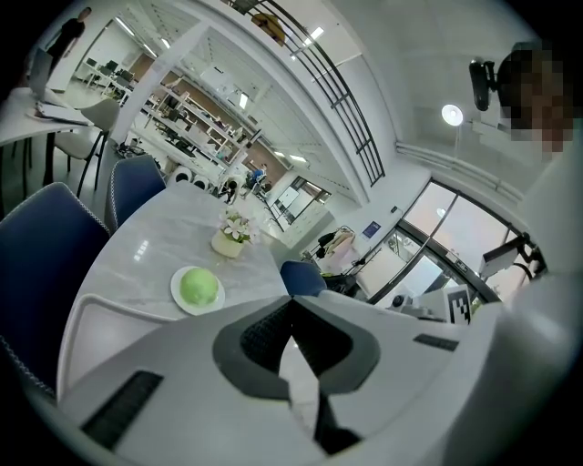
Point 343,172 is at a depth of 3.05 m.
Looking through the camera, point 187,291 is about 0.27 m away.
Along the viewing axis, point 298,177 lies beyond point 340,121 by 3.38 m.
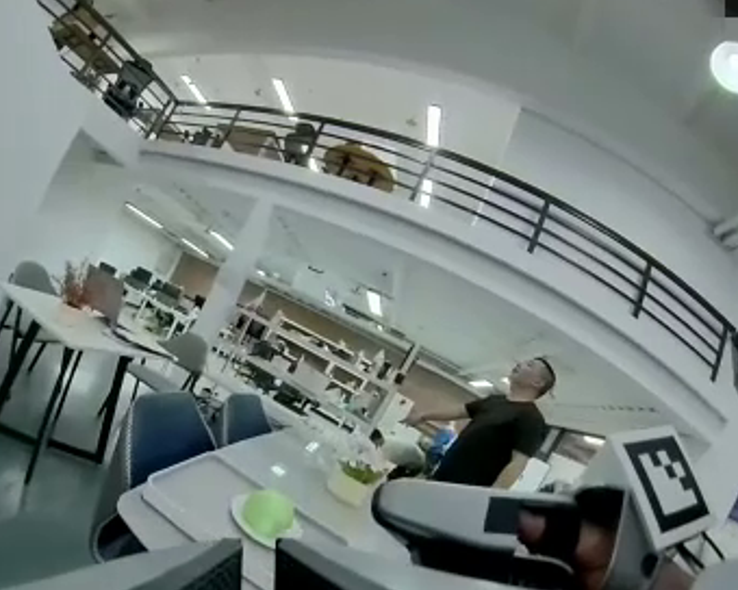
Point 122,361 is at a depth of 1.24 m.
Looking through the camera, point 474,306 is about 4.13 m away.
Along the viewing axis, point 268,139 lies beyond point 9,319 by 2.77 m.
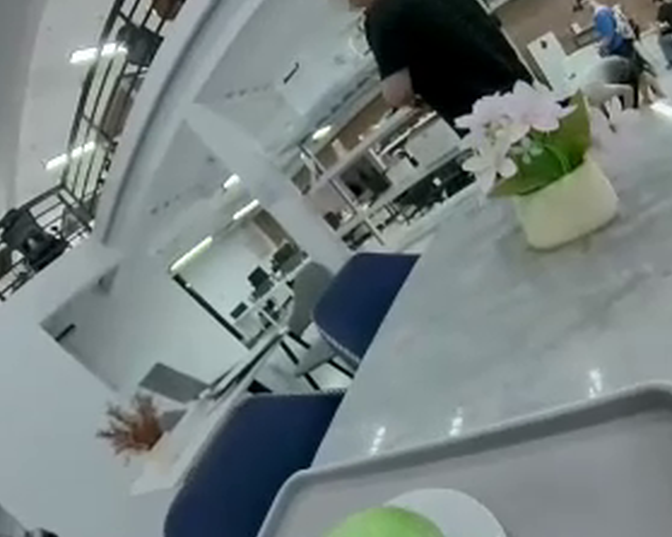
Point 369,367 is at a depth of 0.53 m.
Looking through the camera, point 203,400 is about 1.31 m away.
